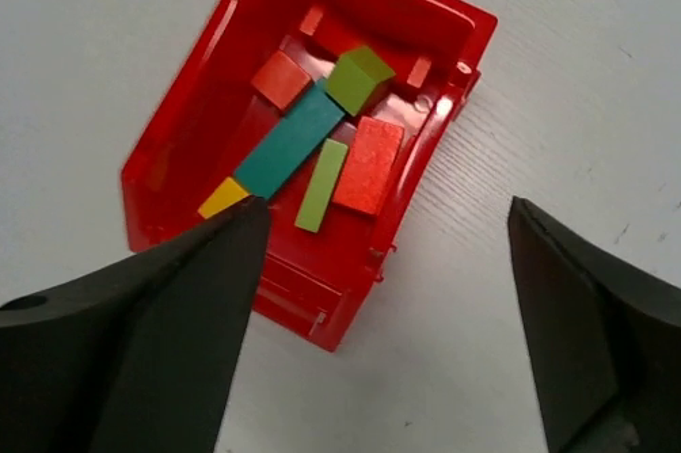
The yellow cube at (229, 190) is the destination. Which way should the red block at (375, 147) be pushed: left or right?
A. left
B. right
A
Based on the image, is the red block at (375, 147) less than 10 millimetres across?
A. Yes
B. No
B
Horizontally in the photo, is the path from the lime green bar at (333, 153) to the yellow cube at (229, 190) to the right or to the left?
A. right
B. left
B
